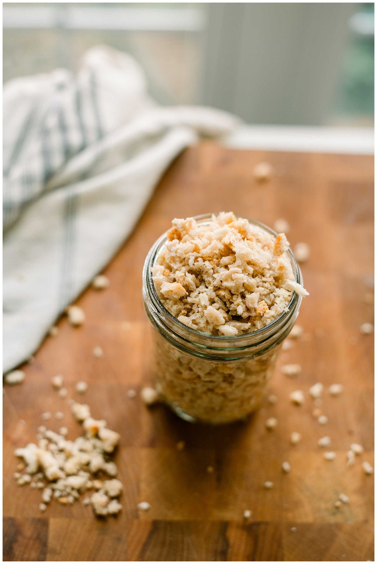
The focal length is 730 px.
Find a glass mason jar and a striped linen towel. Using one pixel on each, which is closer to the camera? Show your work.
Glass mason jar: pixel (212, 357), depth ≈ 36.2 cm
Striped linen towel: pixel (79, 181), depth ≈ 50.2 cm
Comparison: 36.2 < 50.2
Closer to the camera: glass mason jar
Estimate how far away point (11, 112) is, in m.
0.508
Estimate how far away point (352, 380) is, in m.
0.454
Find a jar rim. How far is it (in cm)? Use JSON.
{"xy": [209, 336], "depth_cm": 34.8}
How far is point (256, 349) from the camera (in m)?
0.366
